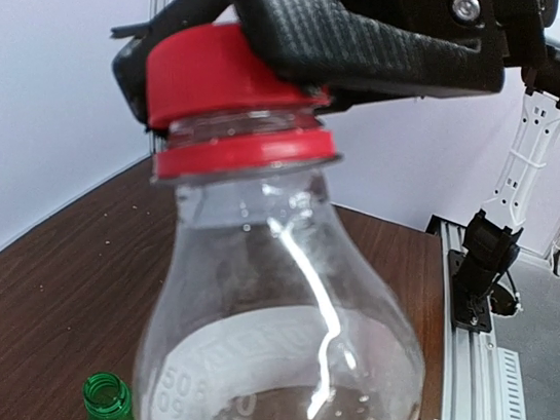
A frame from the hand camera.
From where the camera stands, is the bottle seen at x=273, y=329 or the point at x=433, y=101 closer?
the bottle seen at x=273, y=329
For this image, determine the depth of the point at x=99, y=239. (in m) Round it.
0.52 m
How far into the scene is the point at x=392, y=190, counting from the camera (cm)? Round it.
71 cm
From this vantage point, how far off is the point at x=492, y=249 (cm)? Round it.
43 cm
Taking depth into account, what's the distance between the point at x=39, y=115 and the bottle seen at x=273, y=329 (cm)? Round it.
66 cm
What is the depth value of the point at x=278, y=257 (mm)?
52 mm
